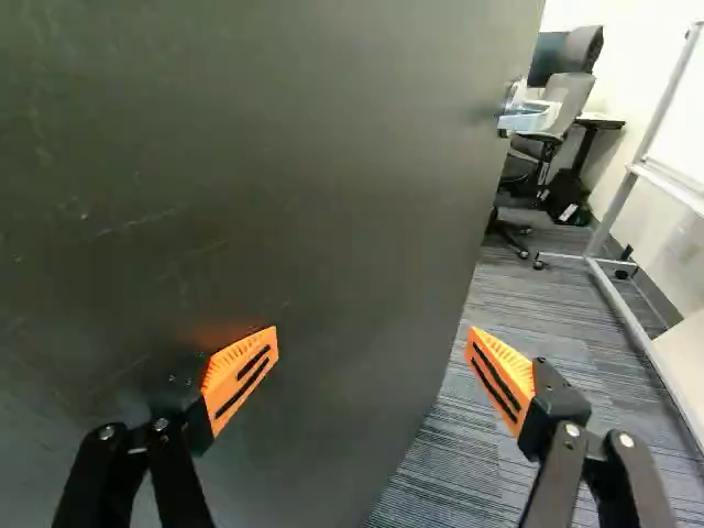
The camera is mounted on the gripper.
**How far away does point (635, 40) sit from the point where this was shot in mm?**
1822 millimeters.

**Could you check if point (416, 505) is closer to the camera than 400 millimeters? (Y/N)**
N.

**What's the depth to the carpet at (451, 473) in mm?**
838 millimeters.

**Measure the straight-line distance from the carpet at (451, 473) to point (488, 364). I need it in mm.**
935 millimeters.

**depth of point (488, 364)
I need it in mm.**
150 millimeters.

**Which sits closer to the camera, point (604, 167) or point (620, 441), in this frame?**
Point (620, 441).

**Find the depth of point (569, 158). I need it in mm.**
2397 millimeters.

**I want to know how far point (620, 441) is from point (569, 158). I need it in mm.**
3155 millimeters.

